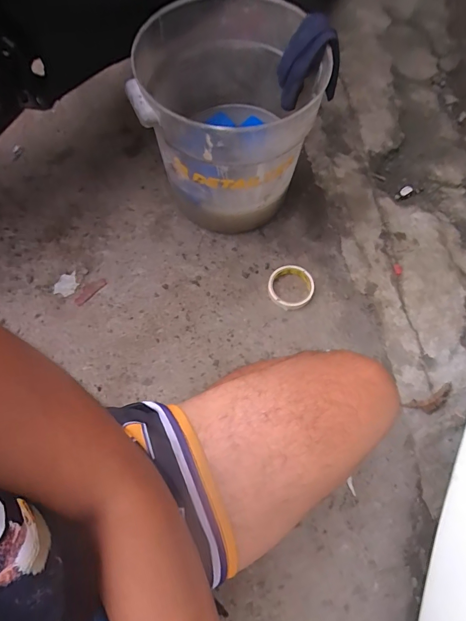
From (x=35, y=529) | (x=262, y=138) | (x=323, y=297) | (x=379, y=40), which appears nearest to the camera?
(x=35, y=529)

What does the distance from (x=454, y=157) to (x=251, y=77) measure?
47.7cm

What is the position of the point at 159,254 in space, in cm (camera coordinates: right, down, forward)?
(-15.7, -11.9, 79.4)

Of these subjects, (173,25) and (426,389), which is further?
(426,389)

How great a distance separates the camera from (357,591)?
1.828 ft

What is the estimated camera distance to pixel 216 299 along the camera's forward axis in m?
0.754

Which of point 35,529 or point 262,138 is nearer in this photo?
point 35,529

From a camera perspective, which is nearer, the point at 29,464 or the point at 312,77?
the point at 29,464

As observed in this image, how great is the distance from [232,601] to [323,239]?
2.215ft

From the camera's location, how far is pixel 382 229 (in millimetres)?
765

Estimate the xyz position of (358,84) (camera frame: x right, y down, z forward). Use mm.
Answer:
(297, -532, 886)

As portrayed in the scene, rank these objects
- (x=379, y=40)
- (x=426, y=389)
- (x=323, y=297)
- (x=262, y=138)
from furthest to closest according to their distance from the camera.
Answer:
(x=379, y=40) → (x=323, y=297) → (x=426, y=389) → (x=262, y=138)

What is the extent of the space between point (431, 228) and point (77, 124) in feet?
2.884

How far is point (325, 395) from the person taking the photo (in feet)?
1.318

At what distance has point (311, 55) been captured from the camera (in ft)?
1.908

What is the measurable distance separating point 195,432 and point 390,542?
432 mm

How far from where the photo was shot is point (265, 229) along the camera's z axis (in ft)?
2.622

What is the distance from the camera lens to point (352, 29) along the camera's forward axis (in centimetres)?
93.1

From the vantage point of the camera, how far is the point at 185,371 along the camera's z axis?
69.7 centimetres

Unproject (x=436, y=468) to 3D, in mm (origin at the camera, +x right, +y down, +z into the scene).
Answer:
(343, 267, 614)

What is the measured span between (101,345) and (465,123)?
0.949 m

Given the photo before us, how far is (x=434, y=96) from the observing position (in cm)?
89.4

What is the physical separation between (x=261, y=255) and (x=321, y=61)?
13.74 inches
